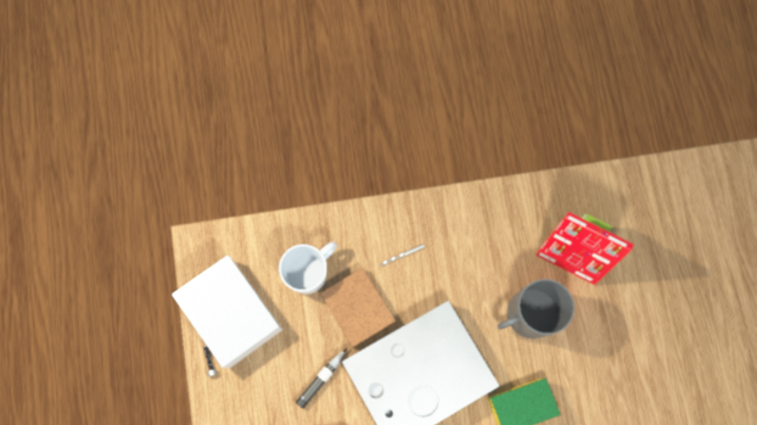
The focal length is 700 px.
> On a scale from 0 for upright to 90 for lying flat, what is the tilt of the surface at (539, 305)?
approximately 90 deg
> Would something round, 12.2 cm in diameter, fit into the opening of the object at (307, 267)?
no
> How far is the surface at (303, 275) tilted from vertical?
approximately 90 deg
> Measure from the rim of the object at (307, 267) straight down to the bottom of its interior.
approximately 5.7 cm
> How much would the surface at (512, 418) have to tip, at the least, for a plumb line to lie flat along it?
approximately 90 deg
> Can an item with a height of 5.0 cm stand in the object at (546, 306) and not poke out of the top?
yes
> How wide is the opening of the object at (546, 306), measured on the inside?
approximately 7.7 cm
